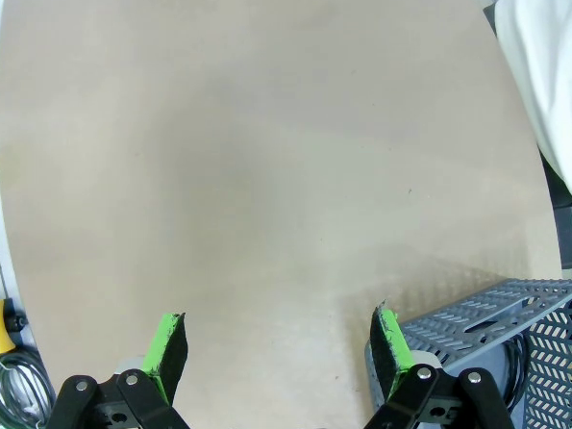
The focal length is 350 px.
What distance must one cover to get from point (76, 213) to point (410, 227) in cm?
31.1

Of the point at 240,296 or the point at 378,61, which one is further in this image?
the point at 378,61

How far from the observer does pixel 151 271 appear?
0.283m

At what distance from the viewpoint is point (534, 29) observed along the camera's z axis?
0.997 feet

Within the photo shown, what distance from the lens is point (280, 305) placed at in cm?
29.5

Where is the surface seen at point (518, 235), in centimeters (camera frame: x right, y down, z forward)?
(26.5, 2.2, 33.4)

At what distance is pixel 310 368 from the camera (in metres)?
0.295

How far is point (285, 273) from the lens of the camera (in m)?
0.298

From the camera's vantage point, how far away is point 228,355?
0.941 feet

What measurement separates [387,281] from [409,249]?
0.120 ft

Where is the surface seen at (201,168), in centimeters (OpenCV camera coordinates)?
(-7.3, -4.0, 29.4)

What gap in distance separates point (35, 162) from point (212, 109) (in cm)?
18.4

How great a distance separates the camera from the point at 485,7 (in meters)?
0.357

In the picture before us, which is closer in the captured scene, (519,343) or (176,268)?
(176,268)

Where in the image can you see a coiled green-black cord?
[12, 389]

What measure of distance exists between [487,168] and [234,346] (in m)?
0.316

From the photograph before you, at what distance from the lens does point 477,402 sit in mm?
71

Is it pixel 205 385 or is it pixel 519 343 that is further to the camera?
pixel 519 343
